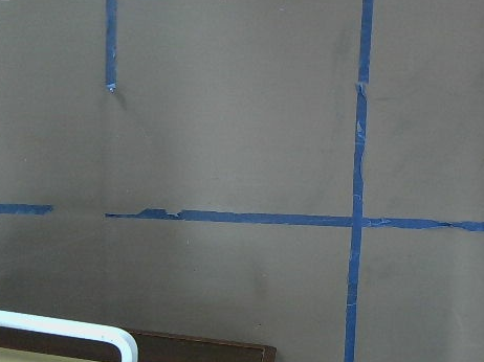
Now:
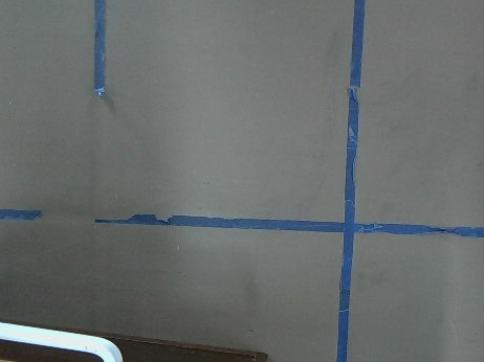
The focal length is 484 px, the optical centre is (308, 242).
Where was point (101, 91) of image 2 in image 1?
[112, 87]
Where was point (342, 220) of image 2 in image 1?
[350, 214]
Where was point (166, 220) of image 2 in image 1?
[176, 214]
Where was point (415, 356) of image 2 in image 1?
[422, 349]
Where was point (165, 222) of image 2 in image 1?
[175, 216]
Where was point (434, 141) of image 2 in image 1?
[441, 137]
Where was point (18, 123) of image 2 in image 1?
[29, 119]
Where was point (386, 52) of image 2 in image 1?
[393, 49]
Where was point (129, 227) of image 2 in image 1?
[139, 221]
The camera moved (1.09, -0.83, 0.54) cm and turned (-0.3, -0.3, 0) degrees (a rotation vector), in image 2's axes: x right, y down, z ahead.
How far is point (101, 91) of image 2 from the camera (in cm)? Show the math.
Same point in image 1: (112, 87)
Lens distortion: small
Corrected for the turn = (112, 87) rotated by (0.3, 0.3, 0) degrees = (115, 85)
Parallax in x = 115 - 101 = 14 px
Pixels from centre = 115 - 308 = -193 px
Depth = (focal length * move right - pixels from centre * move ahead) / parallax = (484 * 1.09 - (-193) * 0.54) / 14 = (527.56 - (-104.22)) / 14 = 631.78 / 14 = 45.1 cm
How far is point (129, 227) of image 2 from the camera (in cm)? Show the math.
Same point in image 1: (139, 221)
Lens distortion: small
Corrected for the turn = (139, 221) rotated by (0.3, 0.3, 0) degrees = (142, 219)
Parallax in x = 142 - 129 = 13 px
Pixels from centre = 142 - 308 = -166 px
Depth = (focal length * move right - pixels from centre * move ahead) / parallax = (484 * 1.09 - (-166) * 0.54) / 13 = (527.56 - (-89.64)) / 13 = 617.2 / 13 = 47.5 cm
